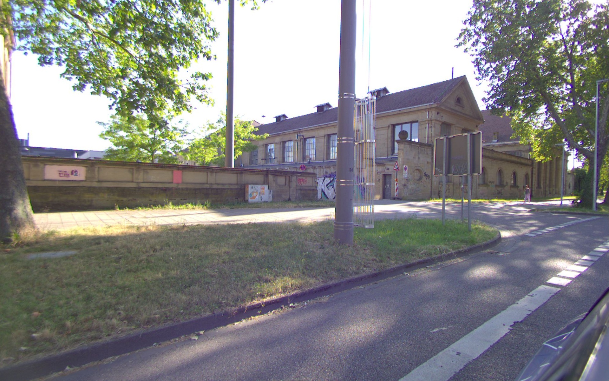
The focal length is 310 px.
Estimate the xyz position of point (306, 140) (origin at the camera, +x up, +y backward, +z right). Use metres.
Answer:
(6.65, -46.79, 0.90)

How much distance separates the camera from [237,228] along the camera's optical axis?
26.7 feet

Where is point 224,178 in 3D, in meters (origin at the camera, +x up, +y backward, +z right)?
(0.37, -14.77, -3.56)

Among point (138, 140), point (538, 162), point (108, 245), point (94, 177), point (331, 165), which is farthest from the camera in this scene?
point (538, 162)

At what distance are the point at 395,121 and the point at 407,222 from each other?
2139 centimetres

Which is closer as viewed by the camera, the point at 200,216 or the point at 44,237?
the point at 44,237

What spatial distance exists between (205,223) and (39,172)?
6391mm

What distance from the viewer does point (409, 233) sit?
7.97 m

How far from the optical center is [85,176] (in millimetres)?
11270

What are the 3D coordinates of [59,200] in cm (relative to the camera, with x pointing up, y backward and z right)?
(-45, -1073, -823)

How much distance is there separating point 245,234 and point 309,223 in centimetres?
245

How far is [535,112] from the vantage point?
33822 millimetres

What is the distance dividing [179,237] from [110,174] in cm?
687

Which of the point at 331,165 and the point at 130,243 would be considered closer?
the point at 130,243

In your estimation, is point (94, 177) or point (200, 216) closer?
point (200, 216)

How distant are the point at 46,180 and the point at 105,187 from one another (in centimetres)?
170

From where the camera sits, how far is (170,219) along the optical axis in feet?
30.7

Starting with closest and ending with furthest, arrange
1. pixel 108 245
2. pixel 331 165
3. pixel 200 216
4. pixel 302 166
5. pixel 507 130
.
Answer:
1. pixel 108 245
2. pixel 200 216
3. pixel 331 165
4. pixel 302 166
5. pixel 507 130

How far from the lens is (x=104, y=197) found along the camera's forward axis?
11590 mm

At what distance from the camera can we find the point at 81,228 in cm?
717

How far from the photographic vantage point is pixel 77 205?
11.0 m

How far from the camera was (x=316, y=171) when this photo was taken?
725 inches

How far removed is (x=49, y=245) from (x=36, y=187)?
20.4 feet
